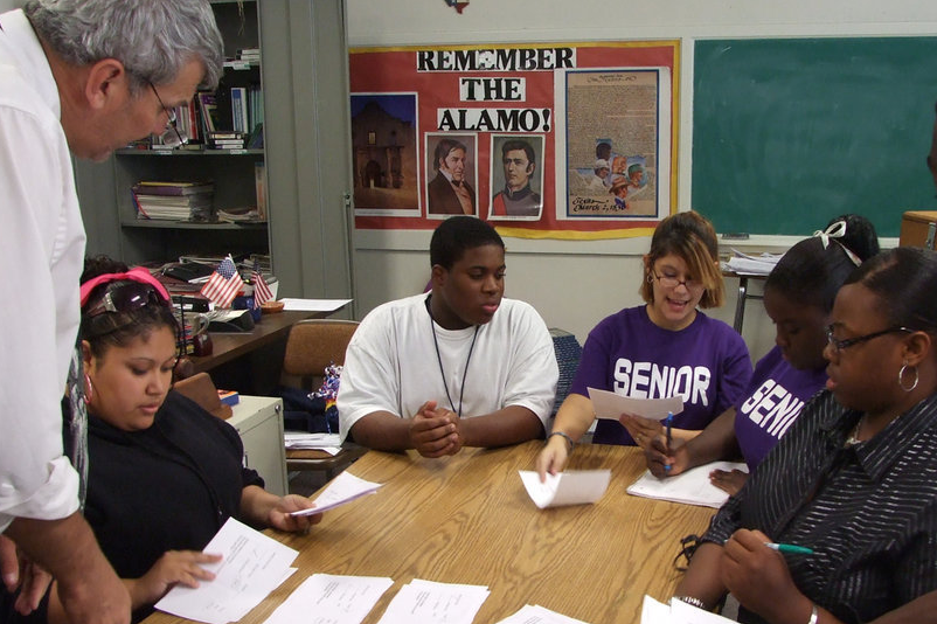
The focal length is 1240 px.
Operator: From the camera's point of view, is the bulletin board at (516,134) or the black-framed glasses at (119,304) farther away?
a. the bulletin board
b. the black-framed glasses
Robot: a
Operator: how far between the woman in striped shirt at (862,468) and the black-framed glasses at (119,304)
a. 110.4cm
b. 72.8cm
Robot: a
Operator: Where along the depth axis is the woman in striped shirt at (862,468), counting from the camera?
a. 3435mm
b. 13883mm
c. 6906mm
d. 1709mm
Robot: d
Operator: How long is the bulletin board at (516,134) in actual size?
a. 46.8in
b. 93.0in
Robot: a
